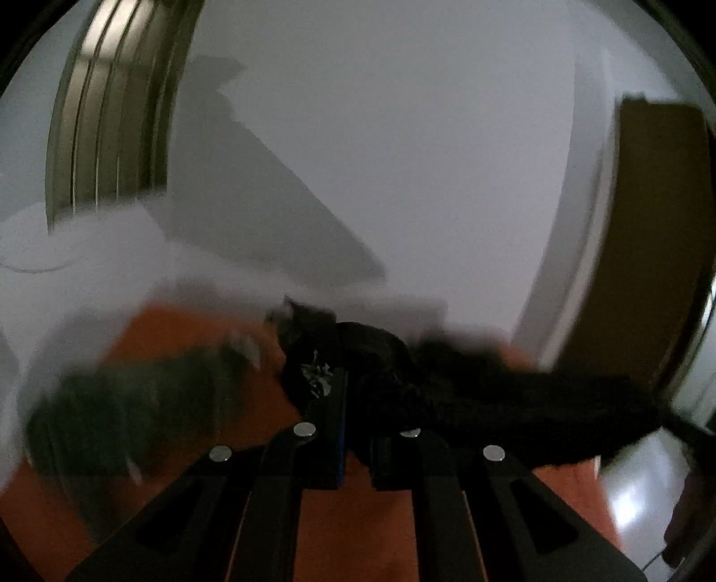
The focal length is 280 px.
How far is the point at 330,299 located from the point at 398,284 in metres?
0.263

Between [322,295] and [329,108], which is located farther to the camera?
[322,295]

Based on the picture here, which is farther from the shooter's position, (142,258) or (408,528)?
(142,258)

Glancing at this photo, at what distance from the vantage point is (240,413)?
541 millimetres

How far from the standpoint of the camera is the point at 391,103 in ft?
2.495

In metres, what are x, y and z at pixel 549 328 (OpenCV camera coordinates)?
(0.938, 0.134, 1.091)

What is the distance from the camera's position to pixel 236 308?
1.069 meters

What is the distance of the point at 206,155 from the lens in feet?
2.733

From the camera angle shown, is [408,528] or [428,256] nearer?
[408,528]

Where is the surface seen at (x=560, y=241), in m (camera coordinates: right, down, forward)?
(0.875, -0.255, 0.922)

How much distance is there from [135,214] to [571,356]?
1957 millimetres

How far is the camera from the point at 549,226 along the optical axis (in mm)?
901

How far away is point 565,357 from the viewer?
106.4 centimetres

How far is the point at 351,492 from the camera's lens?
41.8 cm

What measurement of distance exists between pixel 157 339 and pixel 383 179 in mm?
891

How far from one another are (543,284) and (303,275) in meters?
1.013

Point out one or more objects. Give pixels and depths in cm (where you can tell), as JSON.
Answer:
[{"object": "black garment", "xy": [448, 385]}, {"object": "white wall", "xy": [403, 157], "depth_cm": 83.7}]

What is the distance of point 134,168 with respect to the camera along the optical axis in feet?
2.130
